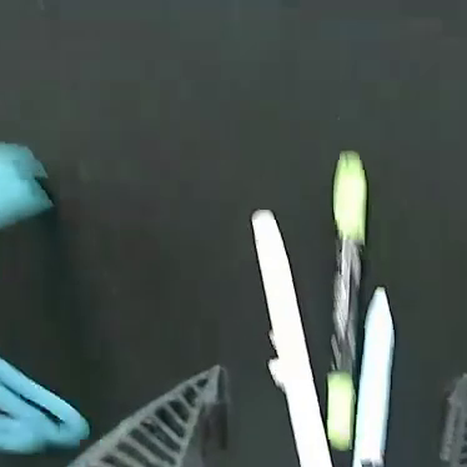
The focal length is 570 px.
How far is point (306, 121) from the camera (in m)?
0.292
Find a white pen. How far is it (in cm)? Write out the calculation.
Position in the image: (292, 388)
Edges: (274, 379), (311, 370)
Span in the image = √((311 − 274)² + (379 − 370)²) = 38 px
Actual span ≈ 1.7 cm
Distance from the camera = focal length × actual span ÷ span in the image = 570 × 1.7 ÷ 38 = 25.5 cm
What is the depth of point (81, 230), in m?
0.268
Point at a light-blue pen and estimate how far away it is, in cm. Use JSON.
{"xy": [376, 362], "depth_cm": 24.4}
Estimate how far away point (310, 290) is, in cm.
26.1
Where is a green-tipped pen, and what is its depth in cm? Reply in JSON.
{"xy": [349, 206], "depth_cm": 26.5}
